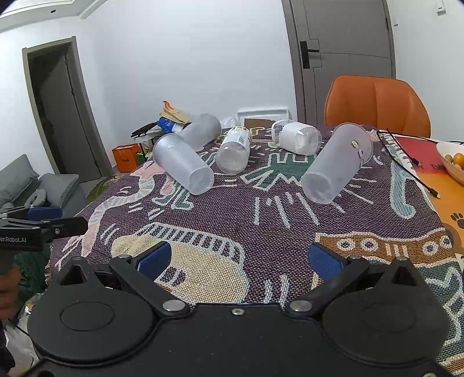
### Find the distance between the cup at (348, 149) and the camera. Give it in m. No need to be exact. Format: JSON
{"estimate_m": 0.29}

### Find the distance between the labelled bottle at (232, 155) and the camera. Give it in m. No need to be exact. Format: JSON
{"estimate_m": 0.39}

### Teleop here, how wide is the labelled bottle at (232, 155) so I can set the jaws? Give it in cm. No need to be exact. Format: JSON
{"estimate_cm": 6}

